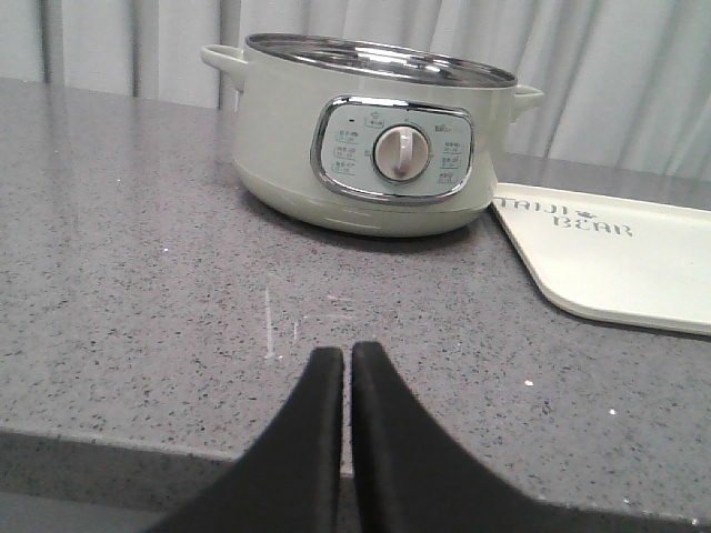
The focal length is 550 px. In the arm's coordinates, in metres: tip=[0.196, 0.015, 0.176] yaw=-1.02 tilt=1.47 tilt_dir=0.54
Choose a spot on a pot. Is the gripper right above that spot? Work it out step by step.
Pot: at (363, 138)
Spot straight below the gripper: below the image
Offset right in the image ~ 0.024 m
Offset up in the image ~ 0.288 m
Image right, in the arm's axes = (cos(yaw), sin(yaw)) = (cos(-1.02), sin(-1.02)) = (0.523, -0.852)
Image up, in the arm's axes = (-sin(yaw), cos(yaw)) = (0.852, 0.523)
Move = offset right * image right + offset up * image up = 0.024 * (0.523, -0.852) + 0.288 * (0.852, 0.523) = (0.258, 0.130) m
Goal = tip + move = (0.196, 0.015) + (0.258, 0.130) = (0.454, 0.145) m
Distance to move = sqrt(0.258**2 + 0.130**2) = 0.289 m
Lined up (within 0.02 m)? 0.289 >= 0.02, so no
